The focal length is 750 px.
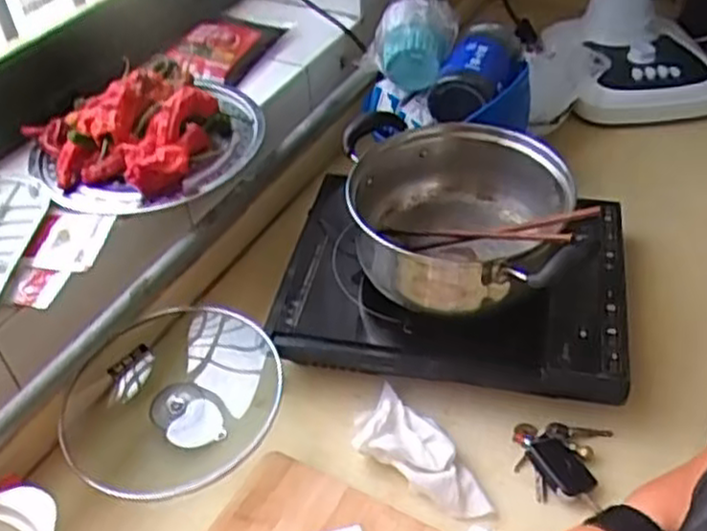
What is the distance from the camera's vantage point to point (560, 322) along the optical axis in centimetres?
71.0

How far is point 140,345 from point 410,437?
28.4 centimetres

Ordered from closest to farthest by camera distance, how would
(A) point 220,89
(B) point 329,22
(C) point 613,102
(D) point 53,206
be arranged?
(D) point 53,206
(A) point 220,89
(B) point 329,22
(C) point 613,102

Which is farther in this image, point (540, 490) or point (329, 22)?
point (329, 22)

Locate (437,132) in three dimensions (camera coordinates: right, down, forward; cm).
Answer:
(8.8, -14.0, 79.3)

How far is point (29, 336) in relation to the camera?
2.152ft

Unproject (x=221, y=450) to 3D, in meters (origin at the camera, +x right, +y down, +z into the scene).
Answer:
(-0.119, 0.168, 0.679)

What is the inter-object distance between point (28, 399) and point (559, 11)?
1.245 m

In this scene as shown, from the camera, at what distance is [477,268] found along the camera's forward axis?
0.661 m

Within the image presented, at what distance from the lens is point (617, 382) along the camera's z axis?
0.683 metres

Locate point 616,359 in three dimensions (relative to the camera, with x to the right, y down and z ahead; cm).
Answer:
(24.4, 8.8, 69.8)

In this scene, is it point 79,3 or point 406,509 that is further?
point 79,3

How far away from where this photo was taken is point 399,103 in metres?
0.948

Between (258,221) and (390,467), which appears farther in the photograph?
(258,221)

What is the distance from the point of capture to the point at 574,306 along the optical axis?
0.723 metres

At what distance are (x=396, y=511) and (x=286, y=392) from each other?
17.3 centimetres

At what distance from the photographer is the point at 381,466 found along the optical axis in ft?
2.213

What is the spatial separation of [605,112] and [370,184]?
19.71 inches

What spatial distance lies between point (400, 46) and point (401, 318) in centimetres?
34.8

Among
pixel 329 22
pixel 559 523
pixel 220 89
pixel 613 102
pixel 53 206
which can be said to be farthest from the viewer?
pixel 613 102

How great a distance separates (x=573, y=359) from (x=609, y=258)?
0.174 metres

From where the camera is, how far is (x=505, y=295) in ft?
2.260

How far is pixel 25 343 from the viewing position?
2.154 feet
